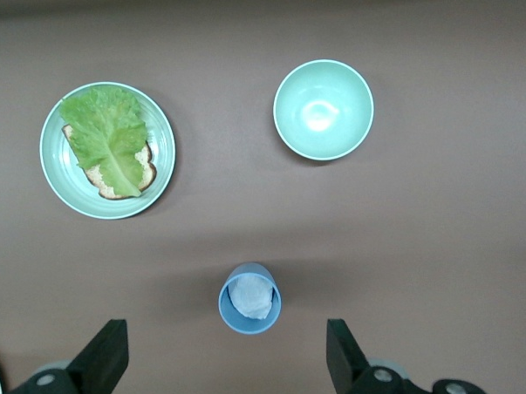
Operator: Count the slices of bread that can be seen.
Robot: One slice
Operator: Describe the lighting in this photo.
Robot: The lighting is soft and fairly dim, with faint shadows and a bright reflection inside the bowl.
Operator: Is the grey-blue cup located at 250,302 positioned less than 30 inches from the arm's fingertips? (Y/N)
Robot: Y.
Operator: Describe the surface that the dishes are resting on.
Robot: They are on a plain, smooth, grey-brown surface.
